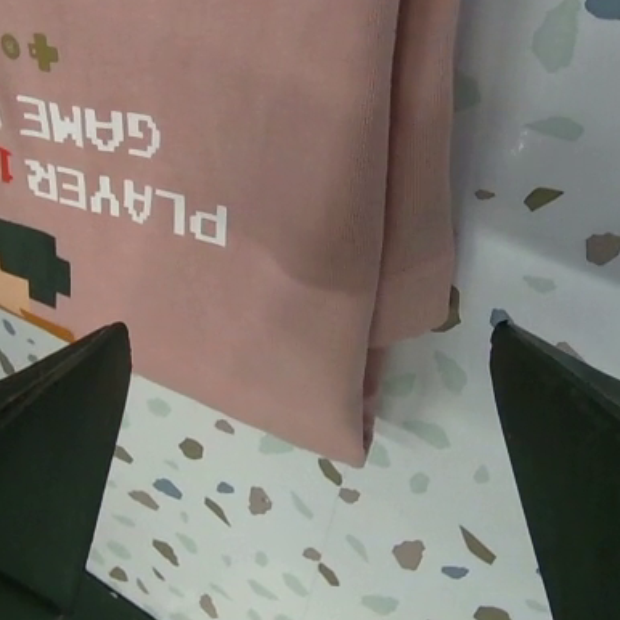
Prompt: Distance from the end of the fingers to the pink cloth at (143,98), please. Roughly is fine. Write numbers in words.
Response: eight centimetres

